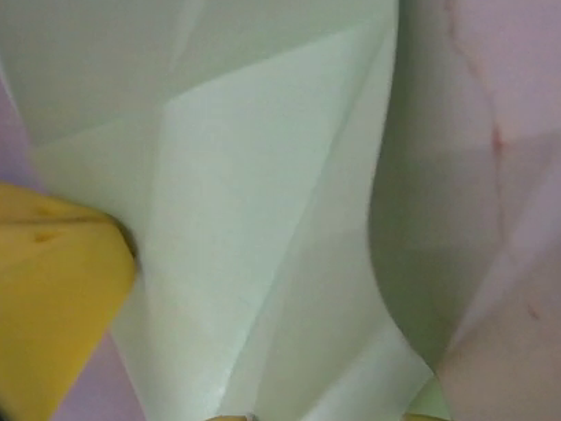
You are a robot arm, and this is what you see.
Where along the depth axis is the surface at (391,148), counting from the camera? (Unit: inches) Looks like 2.9 in.
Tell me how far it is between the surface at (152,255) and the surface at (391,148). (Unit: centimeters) It's about 6.2 cm.
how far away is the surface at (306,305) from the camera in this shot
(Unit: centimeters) Around 9.2 cm.
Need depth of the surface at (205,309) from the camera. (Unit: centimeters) Somewhere near 11.1 cm.
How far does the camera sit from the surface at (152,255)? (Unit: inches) It's roughly 4.5 in from the lens.
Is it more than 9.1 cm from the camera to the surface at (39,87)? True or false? True
